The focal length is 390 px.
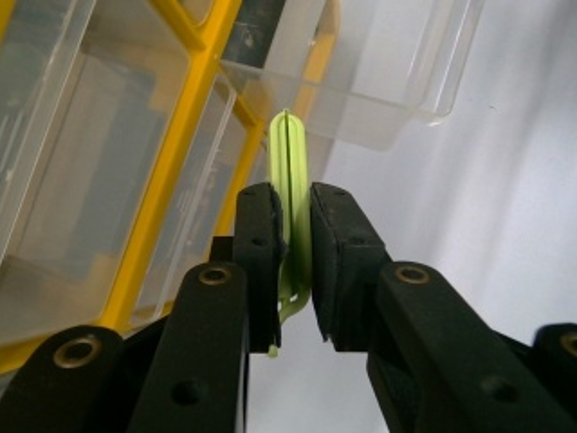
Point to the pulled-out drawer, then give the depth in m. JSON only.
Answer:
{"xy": [370, 73], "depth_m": 0.366}

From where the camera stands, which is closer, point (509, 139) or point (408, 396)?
point (408, 396)

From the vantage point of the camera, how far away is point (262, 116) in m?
0.237

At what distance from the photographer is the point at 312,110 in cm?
20.2

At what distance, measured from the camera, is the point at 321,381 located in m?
0.346

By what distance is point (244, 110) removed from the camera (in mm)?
222

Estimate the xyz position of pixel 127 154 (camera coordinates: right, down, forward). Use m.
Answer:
(-0.059, -0.023, 0.140)

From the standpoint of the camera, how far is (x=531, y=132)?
0.342m

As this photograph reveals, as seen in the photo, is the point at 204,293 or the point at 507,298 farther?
the point at 507,298

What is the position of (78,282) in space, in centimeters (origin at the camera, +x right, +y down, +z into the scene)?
(-7.6, 2.4, 13.7)

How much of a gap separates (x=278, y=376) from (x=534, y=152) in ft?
0.961

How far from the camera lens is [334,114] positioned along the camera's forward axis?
19.8 cm

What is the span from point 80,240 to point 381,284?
0.349ft

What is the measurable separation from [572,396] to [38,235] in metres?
0.131

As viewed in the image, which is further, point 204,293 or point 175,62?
point 175,62

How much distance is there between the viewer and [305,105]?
19.7 cm

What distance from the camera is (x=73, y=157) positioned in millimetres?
118

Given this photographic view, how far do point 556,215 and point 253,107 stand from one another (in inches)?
10.70
